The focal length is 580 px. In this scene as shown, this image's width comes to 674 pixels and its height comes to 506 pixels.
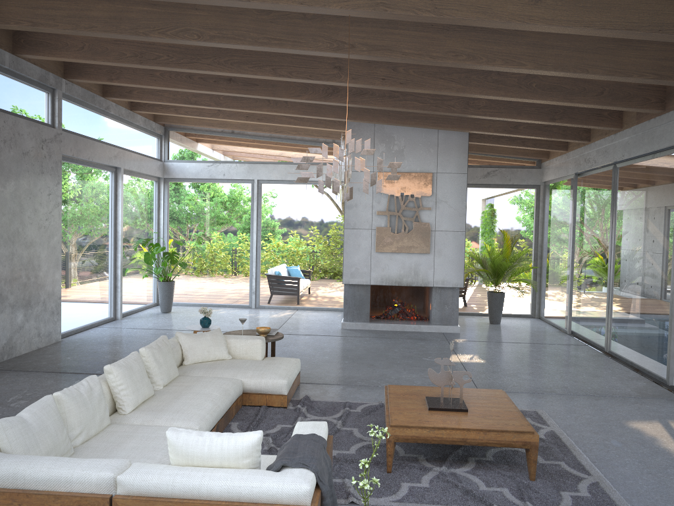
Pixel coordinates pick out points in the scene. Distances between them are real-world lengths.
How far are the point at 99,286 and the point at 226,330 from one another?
230 cm

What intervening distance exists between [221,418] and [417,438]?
1.68 metres

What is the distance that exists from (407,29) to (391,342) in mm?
4793

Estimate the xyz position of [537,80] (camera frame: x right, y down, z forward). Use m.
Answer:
(2.31, -1.98, 6.73)

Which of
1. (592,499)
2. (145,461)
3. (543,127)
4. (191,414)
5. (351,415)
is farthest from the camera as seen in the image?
(543,127)

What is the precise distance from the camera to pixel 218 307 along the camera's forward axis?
40.1 feet

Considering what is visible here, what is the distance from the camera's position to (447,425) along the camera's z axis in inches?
162

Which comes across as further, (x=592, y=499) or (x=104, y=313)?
(x=104, y=313)

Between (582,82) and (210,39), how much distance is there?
13.7 feet

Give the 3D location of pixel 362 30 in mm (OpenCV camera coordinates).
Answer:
(253, -2164, 5687)

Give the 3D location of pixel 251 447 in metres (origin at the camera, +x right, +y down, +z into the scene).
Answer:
(-0.43, 0.98, 2.93)

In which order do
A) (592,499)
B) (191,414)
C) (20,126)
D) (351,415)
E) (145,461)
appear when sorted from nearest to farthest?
(145,461) → (592,499) → (191,414) → (351,415) → (20,126)

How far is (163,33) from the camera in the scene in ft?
19.1

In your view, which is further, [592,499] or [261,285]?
[261,285]

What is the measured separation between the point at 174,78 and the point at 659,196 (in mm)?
6535

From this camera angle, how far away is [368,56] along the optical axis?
18.8 ft

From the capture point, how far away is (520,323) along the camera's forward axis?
1101 centimetres

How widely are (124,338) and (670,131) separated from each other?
302 inches

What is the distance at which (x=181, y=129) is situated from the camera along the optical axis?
12173mm

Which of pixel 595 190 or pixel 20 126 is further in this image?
pixel 595 190

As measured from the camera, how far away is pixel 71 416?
3.65 m

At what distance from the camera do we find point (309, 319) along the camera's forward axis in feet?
35.7

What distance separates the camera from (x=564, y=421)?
5361 mm
